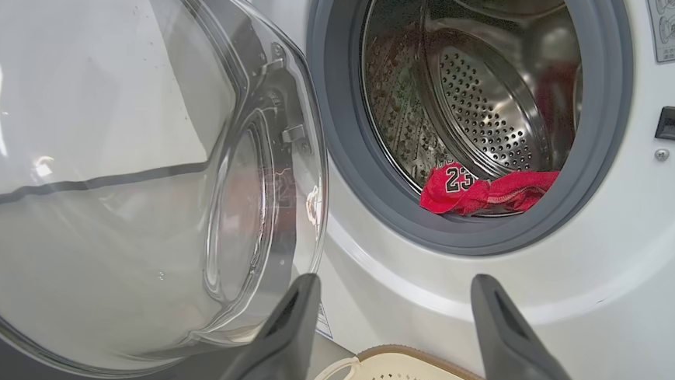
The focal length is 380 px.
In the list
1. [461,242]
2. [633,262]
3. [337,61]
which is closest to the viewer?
[633,262]

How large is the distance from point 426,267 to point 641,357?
0.825 feet

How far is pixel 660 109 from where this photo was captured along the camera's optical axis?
0.823 ft

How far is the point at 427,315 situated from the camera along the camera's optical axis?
1.594 feet

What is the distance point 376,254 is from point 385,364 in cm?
17.0

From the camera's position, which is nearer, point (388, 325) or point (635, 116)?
point (635, 116)

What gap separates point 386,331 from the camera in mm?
572

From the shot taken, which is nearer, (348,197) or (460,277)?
(460,277)

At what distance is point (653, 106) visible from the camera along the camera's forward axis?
0.254 metres

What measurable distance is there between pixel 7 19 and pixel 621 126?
384mm

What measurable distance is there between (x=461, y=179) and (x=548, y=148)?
0.282m

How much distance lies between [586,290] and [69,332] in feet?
1.334

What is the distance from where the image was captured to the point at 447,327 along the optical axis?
0.467 m

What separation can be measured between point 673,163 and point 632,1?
11.5 cm

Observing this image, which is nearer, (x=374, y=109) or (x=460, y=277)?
(x=460, y=277)

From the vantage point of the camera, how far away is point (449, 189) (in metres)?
0.492

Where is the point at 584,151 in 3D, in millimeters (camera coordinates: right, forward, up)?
(198, 293, 32)

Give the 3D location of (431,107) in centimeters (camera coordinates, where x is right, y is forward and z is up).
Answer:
(19.4, 80.5, 16.8)

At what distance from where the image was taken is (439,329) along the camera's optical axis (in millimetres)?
480

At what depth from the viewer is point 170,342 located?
28.2 centimetres

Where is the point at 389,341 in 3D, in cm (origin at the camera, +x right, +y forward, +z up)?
(8.1, 57.7, -24.1)

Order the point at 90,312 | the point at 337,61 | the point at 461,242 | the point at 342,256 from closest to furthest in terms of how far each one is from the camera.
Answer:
the point at 90,312
the point at 461,242
the point at 337,61
the point at 342,256

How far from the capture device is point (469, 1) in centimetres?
69.0
